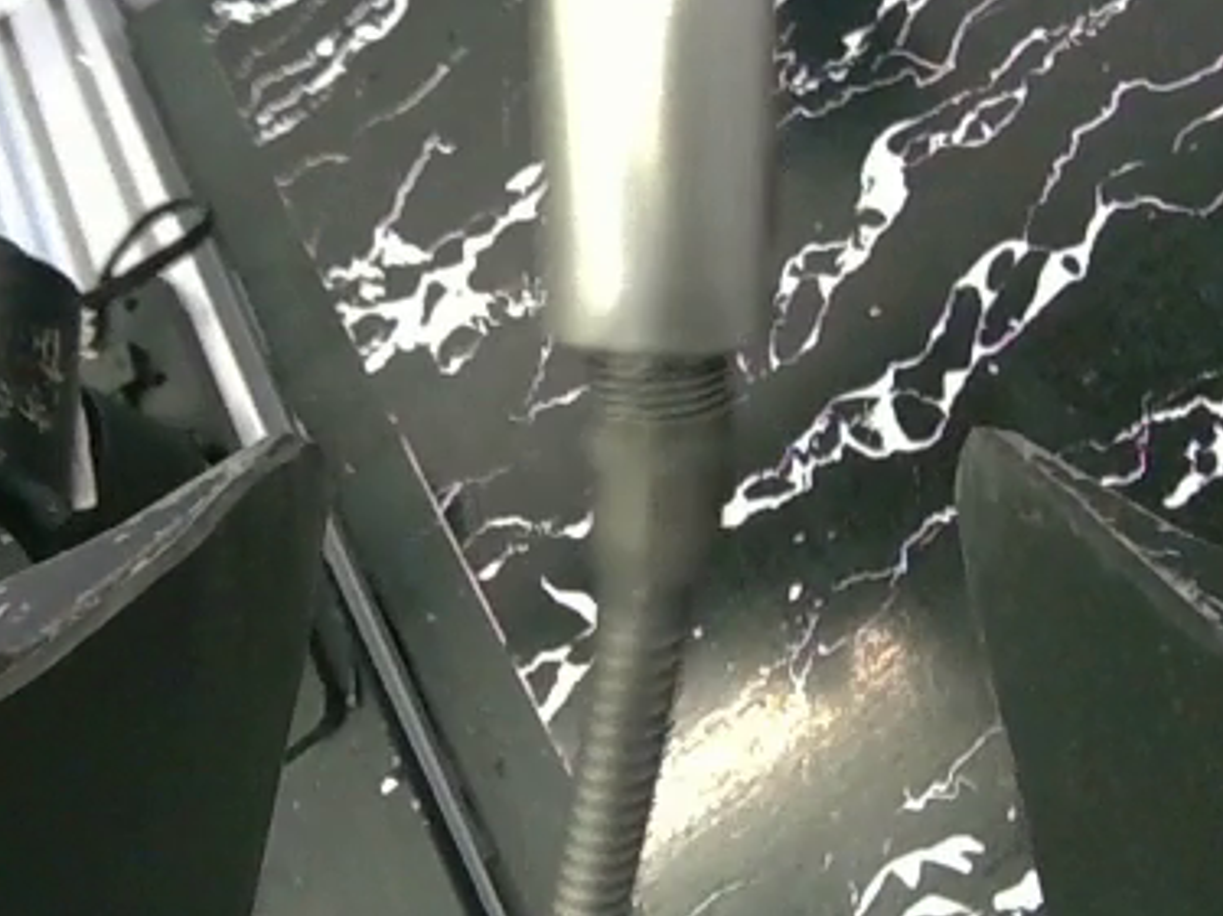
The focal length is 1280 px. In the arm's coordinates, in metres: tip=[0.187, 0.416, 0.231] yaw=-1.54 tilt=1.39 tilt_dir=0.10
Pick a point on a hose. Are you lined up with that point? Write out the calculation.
Hose: at (666, 409)
Where the gripper would land, going straight down: (711, 530)
Offset right in the picture ≈ -0.002 m
Offset up in the picture ≈ 0.013 m
Picture right, in the arm's axes = (cos(yaw), sin(yaw)) = (cos(-1.54), sin(-1.54)) = (0.031, -1.000)
Picture up, in the arm's axes = (-sin(yaw), cos(yaw)) = (1.000, 0.031)
Move = offset right × picture right + offset up × picture up = -0.002 × (0.031, -1.000) + 0.013 × (1.000, 0.031) = (0.013, 0.002) m
Goal = tip + move = (0.187, 0.416) + (0.013, 0.002) = (0.200, 0.418) m
Length of the move = √(0.013² + 0.002²) = 0.013 m
Lined up (within 0.02 m)? 0.013 < 0.02, so yes
